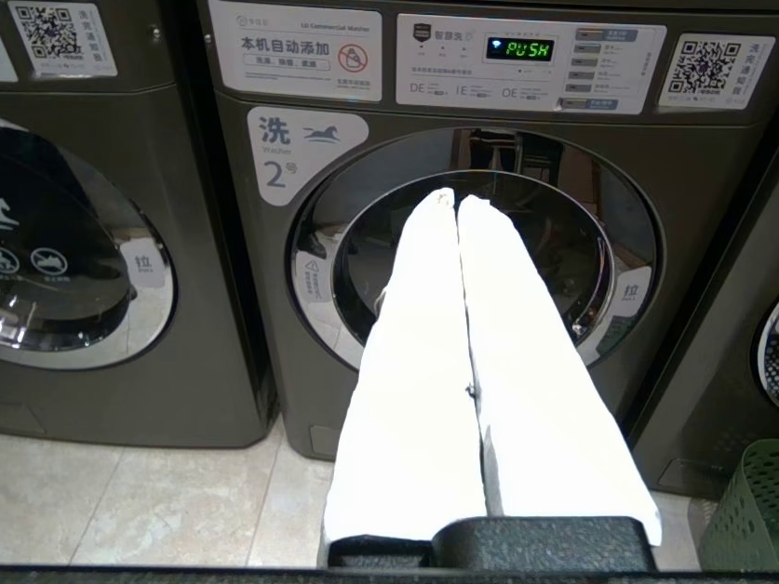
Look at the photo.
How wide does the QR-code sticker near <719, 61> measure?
102 millimetres
